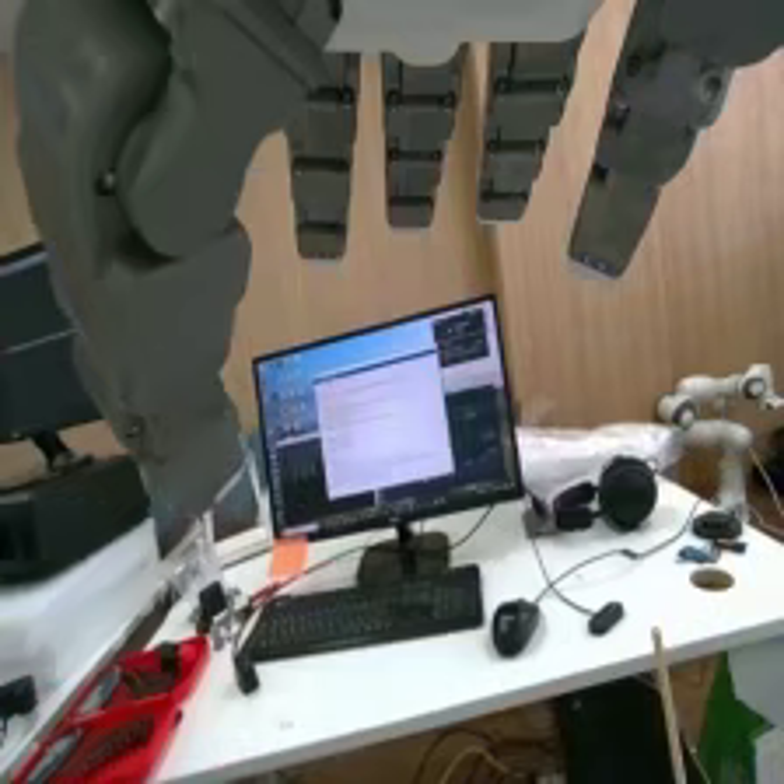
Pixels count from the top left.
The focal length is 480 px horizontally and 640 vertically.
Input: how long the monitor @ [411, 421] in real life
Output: Maybe 52.4 centimetres.
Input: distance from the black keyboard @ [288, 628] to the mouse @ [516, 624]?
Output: I'd say 41.9 centimetres.
